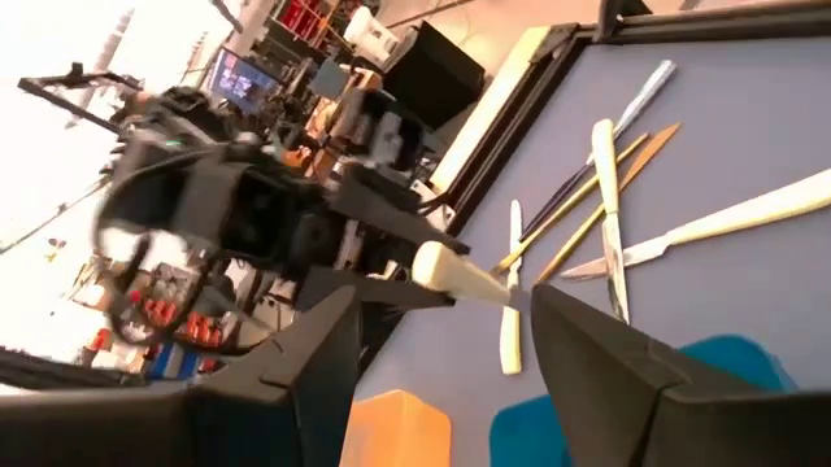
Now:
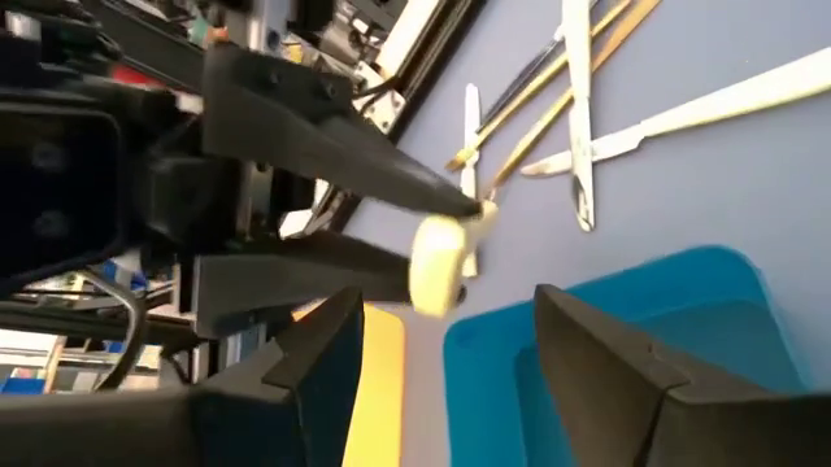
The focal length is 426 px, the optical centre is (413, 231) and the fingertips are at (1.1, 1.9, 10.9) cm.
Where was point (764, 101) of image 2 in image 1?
[772, 215]
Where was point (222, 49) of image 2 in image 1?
[350, 166]
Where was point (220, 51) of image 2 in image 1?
[349, 166]
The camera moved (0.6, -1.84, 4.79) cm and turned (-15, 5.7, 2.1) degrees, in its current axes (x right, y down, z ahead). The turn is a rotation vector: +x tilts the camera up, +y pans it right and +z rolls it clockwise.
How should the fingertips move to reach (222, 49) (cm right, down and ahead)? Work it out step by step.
Match in image 1: (350, 166)
Lens distortion: small
Without the rotation = (350, 166) rotated by (15, -5.7, -2.1) degrees = (294, 45)
Shift in x = 294 − 222 = 72 px
Pixels from centre = 294 − 413 = -119 px
Depth = (focal length × move right − pixels from centre × move ahead) / shift = (426 × 0.6 − (-119) × 4.79) / 72 = (255.6 − (-570.01)) / 72 = 825.61 / 72 = 11.5 cm
Right of the camera = (x − centre x) × depth / focal length = (222 − 413) × 11.5 / 426 = -5.2 cm
Down from the camera = (y − centre y) × depth / focal length = (49 − 231) × 11.5 / 426 = -4.9 cm
Offset = (right, down, depth) − fingertips = (-5.2, -4.9, 11.5) − (1.1, 1.9, 10.9) = (-6.3, -6.8, 0.6) cm
Between the fingers? no
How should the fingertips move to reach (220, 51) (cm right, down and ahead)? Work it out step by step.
Match in image 1: (349, 166)
Lens distortion: small
Without the rotation = (349, 166) rotated by (15, -5.7, -2.1) degrees = (293, 45)
Shift in x = 293 − 220 = 73 px
Pixels from centre = 293 − 413 = -120 px
Depth = (focal length × move right − pixels from centre × move ahead) / shift = (426 × 0.6 − (-120) × 4.79) / 73 = (255.6 − (-574.8)) / 73 = 830.4 / 73 = 11.4 cm
Right of the camera = (x − centre x) × depth / focal length = (220 − 413) × 11.4 / 426 = -5.2 cm
Down from the camera = (y − centre y) × depth / focal length = (51 − 231) × 11.4 / 426 = -4.8 cm
Offset = (right, down, depth) − fingertips = (-5.2, -4.8, 11.4) − (1.1, 1.9, 10.9) = (-6.3, -6.7, 0.5) cm
Between the fingers? no
